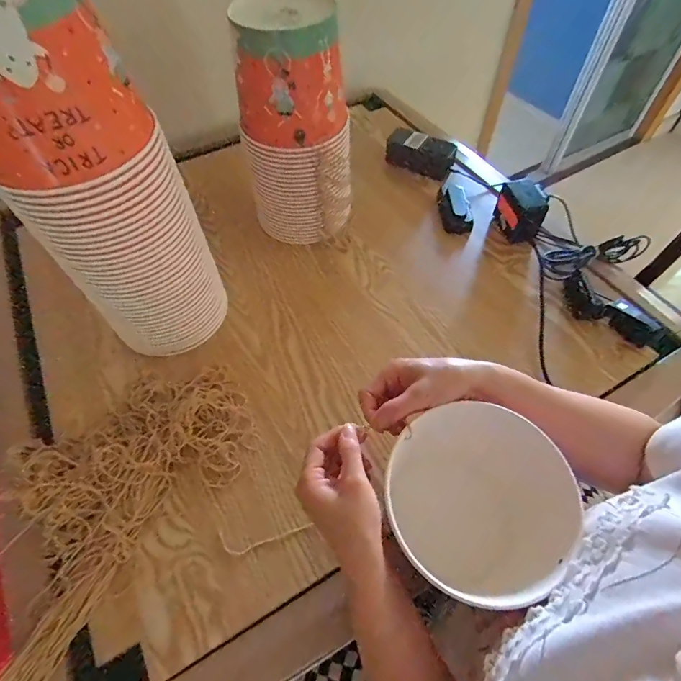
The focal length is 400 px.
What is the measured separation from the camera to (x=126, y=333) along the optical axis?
55.4cm

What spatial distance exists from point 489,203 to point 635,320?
31.5cm

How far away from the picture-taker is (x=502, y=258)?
0.666m

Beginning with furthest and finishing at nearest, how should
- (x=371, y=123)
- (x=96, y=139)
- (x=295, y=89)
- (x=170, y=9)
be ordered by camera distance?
(x=371, y=123)
(x=170, y=9)
(x=295, y=89)
(x=96, y=139)

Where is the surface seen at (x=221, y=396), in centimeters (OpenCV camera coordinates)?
(-15.5, 7.3, 52.8)

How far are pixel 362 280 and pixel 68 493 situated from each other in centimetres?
46.6

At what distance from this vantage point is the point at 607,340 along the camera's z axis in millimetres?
578

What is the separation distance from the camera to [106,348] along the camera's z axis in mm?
586

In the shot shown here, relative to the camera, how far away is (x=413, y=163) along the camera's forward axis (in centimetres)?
77.7

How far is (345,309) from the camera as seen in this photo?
2.036 feet

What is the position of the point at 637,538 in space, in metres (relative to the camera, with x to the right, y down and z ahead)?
(0.205, 0.137, 0.279)

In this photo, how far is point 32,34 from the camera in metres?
0.281

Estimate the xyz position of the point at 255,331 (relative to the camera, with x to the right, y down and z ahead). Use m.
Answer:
(-0.126, -0.013, 0.602)

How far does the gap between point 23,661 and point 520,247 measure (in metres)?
0.803

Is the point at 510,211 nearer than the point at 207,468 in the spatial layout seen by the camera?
No

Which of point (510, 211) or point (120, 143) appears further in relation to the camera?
point (510, 211)

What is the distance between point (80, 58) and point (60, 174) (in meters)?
0.092

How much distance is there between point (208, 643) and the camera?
0.397 meters

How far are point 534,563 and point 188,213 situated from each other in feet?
1.802

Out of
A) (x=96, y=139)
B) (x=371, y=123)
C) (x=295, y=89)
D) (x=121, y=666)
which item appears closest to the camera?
(x=96, y=139)

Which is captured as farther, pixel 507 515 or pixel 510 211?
pixel 510 211

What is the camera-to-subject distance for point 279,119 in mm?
520

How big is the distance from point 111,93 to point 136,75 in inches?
20.96
